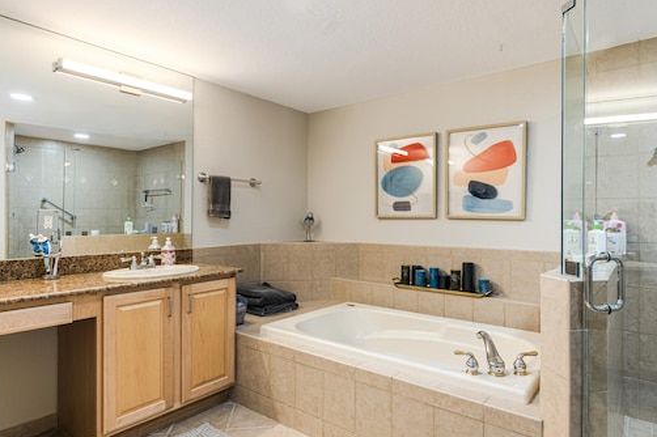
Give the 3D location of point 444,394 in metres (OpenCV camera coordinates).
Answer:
(0.54, 0.82, 1.74)

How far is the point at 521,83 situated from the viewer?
272 cm

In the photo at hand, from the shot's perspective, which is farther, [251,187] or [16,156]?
[251,187]

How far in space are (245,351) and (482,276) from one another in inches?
72.5

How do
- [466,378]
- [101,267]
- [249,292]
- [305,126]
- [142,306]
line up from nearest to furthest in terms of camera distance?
[466,378] → [142,306] → [101,267] → [249,292] → [305,126]

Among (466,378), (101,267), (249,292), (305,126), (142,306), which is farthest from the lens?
(305,126)

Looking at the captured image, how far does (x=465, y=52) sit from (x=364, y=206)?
5.33 feet

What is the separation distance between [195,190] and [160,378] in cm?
144

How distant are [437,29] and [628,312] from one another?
1.95 m

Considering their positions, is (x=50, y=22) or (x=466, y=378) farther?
(x=50, y=22)

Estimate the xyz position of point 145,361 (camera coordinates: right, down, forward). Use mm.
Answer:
(-1022, 804, 2171)

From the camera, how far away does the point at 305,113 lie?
4050mm

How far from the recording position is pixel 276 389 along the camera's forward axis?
2425mm

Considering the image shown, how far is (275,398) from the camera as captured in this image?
243 centimetres

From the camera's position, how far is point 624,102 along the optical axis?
212 cm

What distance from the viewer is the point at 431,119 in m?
3.20

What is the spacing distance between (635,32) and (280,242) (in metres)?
3.05

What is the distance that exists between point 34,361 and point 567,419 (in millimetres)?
2818

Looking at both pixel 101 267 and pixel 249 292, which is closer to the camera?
pixel 101 267

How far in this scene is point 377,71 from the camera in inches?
113

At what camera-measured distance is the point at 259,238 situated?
3.59m

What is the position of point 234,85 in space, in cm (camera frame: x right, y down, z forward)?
(-80, -114, 325)

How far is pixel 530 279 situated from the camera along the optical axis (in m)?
2.67
